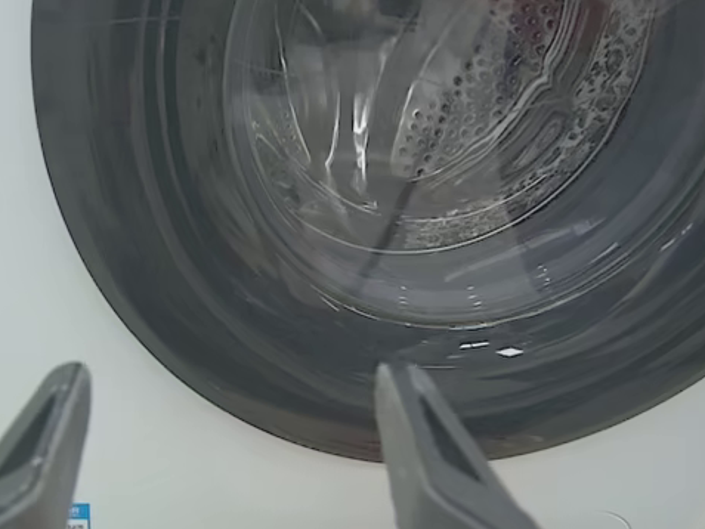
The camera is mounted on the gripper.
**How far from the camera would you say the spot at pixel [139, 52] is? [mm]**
Roughly 369 mm.

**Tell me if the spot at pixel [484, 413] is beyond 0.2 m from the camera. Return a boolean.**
true

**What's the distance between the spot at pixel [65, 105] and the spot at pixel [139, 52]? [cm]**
It comes to 5 cm.

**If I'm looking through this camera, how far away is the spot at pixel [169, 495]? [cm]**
Close to 52 cm.

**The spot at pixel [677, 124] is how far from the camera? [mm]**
About 498 mm.

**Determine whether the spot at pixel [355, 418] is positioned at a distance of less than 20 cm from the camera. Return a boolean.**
false

